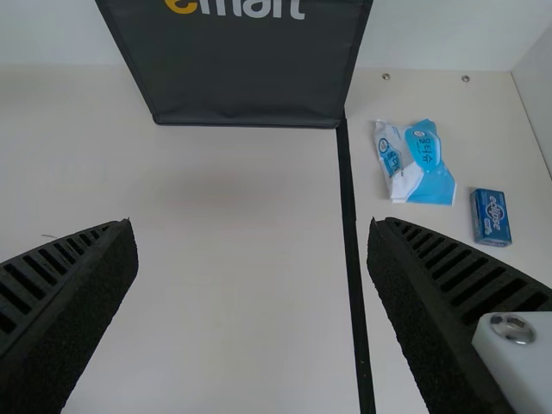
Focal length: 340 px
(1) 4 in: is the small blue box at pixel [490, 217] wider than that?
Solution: no
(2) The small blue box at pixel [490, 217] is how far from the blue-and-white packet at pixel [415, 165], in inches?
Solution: 5.1 in
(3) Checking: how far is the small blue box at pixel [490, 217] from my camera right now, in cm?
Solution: 45.5 cm
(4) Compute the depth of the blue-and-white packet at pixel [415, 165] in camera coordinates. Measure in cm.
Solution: 44.1 cm
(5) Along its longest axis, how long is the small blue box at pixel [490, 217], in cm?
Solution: 8.1 cm
